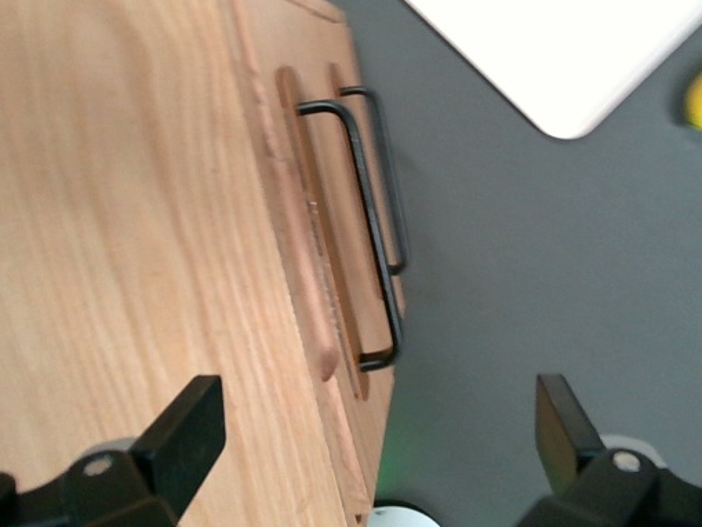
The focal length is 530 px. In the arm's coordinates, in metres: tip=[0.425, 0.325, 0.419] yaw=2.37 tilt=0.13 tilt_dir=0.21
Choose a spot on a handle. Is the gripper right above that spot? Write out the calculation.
Handle: pixel (381, 359)
Spot straight below the gripper: (428, 157)
Gap right in the picture ≈ -0.022 m
Gap up in the picture ≈ -0.085 m
Picture right, in the arm's axes = (cos(yaw), sin(yaw)) = (cos(2.37), sin(2.37)) = (-0.717, 0.697)
Picture up, in the arm's axes = (-sin(yaw), cos(yaw)) = (-0.697, -0.717)
Move = gap right × picture right + gap up × picture up = -0.022 × (-0.717, 0.697) + (-0.085) × (-0.697, -0.717) = (0.075, 0.046) m
Target = tip + move = (0.425, 0.325) + (0.075, 0.046) = (0.500, 0.371) m
Distance to move = √(0.075² + 0.046²) = 0.088 m
Lined up (within 0.02 m)? 0.088 ≥ 0.02, so no
